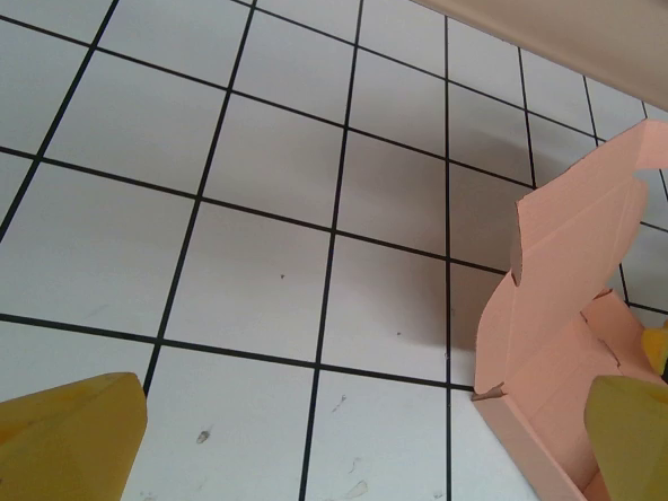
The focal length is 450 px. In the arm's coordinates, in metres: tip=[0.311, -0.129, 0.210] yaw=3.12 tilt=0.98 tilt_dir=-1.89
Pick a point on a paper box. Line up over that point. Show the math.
Paper box: pixel (535, 388)
Going straight down, the gripper lands at: (228, 431)
Offset right in the image ~ 0.231 m
Offset up in the image ~ 0.033 m
Image right, in the arm's axes = (cos(yaw), sin(yaw)) = (cos(3.12), sin(3.12)) = (-1.000, 0.022)
Image up, in the arm's axes = (-sin(yaw), cos(yaw)) = (-0.022, -1.000)
Move = offset right * image right + offset up * image up = 0.231 * (-1.000, 0.022) + 0.033 * (-0.022, -1.000) = (-0.232, -0.028) m
New position = tip + move = (0.311, -0.129) + (-0.232, -0.028) = (0.079, -0.157) m
Distance to move = sqrt((-0.232)**2 + (-0.028)**2) = 0.234 m
Lined up to begin with (within 0.02 m)? 0.234 >= 0.02, so no
